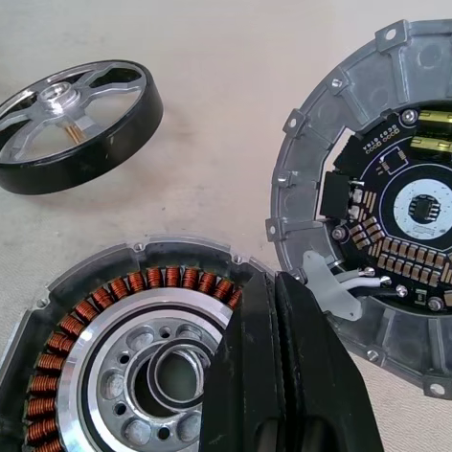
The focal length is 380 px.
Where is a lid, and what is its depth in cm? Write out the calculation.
Pixel: (426, 206)
Edge pixels: (403, 21), (403, 377)
Span in the image = 377 - 21 = 356 px
Physical span ≈ 9.0 cm
Distance = focal length × physical span / span in the image = 380 × 9.0 / 356 = 9.6 cm
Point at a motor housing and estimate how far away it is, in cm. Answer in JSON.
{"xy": [115, 358], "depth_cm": 11.3}
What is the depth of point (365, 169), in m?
0.107
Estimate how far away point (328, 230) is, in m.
0.114
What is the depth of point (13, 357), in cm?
10.9
